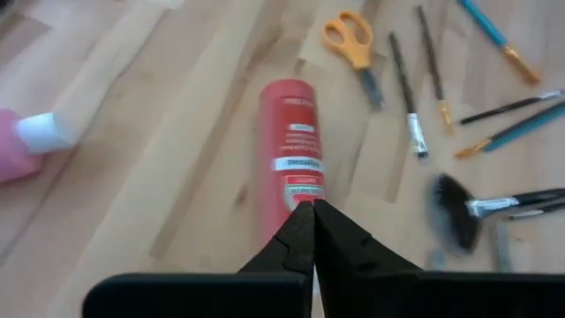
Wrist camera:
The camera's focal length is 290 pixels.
How much up-down offset separates the pink paint bottle at column 32, row 136 from the TCP's approach line in the tool frame? Reply in plain English. Looks like 0.5 cm up.
How far is the orange scissors from where the fingertips are? Reply in plain English. About 23.9 cm from the orange scissors.
which way to nudge the arm for the pink paint bottle at column 32, row 136, left or right
Reply in plain English. Left, I think.
Which way, and how far, should the hand shift sideways to be centered on the red bottle at column 291, row 164? Reply in plain English. 0.6 cm to the left, more or less.
How far to go forward till I'm level with the red bottle at column 291, row 164? Reply in plain English. Still 9.1 cm.
